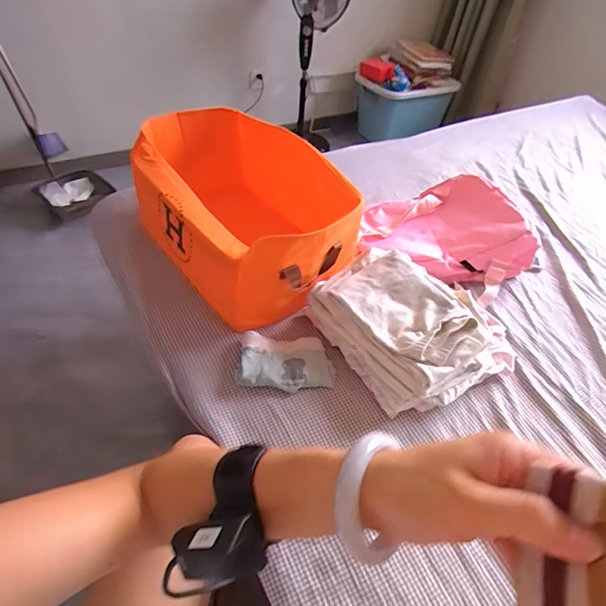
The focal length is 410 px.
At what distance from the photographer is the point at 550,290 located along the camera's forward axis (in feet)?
2.76

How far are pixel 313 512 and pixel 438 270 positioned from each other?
2.036 ft

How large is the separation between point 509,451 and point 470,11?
2748 millimetres

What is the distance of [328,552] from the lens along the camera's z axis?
49.3 centimetres

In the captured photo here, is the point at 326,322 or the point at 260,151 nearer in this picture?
the point at 326,322

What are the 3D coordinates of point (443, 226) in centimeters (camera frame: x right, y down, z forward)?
(30.0, -16.5, 87.6)

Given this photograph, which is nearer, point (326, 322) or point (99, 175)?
point (326, 322)

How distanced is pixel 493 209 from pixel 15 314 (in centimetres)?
133.2

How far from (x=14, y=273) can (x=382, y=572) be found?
141.8 cm

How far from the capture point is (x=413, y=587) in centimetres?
47.0

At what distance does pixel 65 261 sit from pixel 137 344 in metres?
0.48

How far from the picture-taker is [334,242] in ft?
2.18

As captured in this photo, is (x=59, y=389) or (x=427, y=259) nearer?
(x=427, y=259)

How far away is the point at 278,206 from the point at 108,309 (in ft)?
2.07

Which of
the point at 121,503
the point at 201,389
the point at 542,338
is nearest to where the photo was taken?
the point at 121,503

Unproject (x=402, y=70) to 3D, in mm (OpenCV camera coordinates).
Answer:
(504, -1173, 2065)

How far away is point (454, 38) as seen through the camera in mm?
2336

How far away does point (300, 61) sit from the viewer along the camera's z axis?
194.4 centimetres

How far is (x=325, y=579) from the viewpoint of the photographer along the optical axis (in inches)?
18.81

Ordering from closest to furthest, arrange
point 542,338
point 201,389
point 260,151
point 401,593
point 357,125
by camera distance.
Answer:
1. point 401,593
2. point 201,389
3. point 542,338
4. point 260,151
5. point 357,125

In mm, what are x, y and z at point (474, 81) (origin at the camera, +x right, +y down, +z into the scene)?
(966, -1244, 2297)

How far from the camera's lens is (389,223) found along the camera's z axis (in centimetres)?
92.2

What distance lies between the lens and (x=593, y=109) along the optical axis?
154.4 cm
